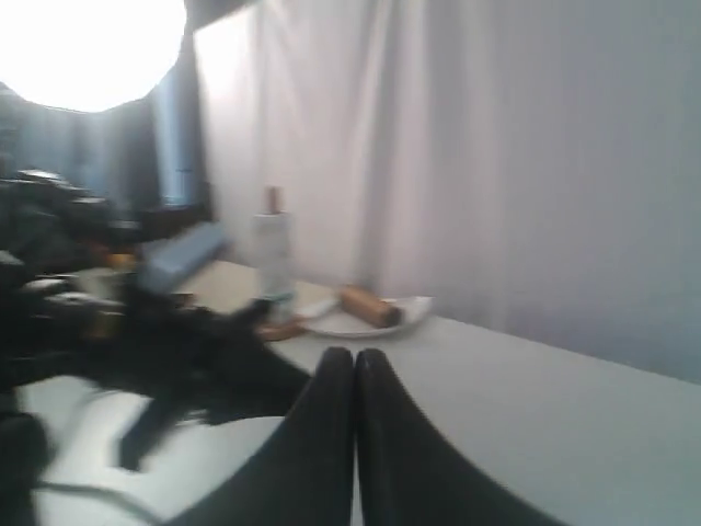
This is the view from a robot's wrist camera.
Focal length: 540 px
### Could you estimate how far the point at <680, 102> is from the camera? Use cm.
About 76.5 cm

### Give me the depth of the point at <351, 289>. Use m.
About 1.283 m

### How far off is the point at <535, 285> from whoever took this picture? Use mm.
About 1029 mm

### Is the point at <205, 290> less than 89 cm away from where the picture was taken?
No

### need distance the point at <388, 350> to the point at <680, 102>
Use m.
About 0.608 m

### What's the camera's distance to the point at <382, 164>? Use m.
About 1.324 m

